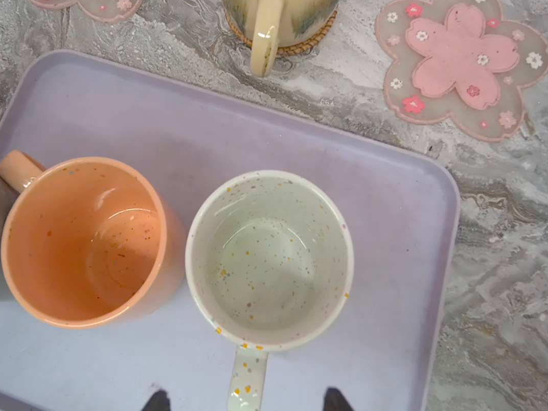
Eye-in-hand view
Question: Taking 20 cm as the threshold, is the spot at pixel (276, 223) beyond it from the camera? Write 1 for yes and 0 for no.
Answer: 1

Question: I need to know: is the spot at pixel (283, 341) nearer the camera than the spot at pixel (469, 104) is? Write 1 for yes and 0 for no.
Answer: 1

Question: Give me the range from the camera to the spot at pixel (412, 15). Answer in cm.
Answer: approximately 34.0 cm

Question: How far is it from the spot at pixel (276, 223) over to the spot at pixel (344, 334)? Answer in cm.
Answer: approximately 9.4 cm

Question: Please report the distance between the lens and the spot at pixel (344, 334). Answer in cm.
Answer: approximately 26.7 cm

